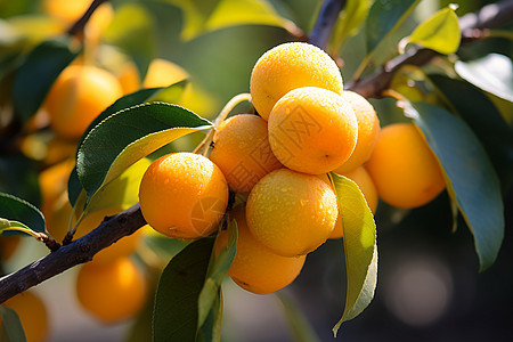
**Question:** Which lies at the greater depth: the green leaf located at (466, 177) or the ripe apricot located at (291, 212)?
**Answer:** The green leaf.

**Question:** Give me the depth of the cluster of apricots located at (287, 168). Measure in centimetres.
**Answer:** 35.8 centimeters.

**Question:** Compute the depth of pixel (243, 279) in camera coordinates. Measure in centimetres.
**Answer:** 37.0 centimeters.

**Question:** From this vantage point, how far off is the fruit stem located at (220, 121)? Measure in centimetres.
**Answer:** 38.8 centimeters.

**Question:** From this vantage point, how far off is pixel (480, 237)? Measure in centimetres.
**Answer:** 40.6 centimeters.

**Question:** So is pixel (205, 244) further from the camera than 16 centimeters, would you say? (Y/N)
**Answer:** Y.

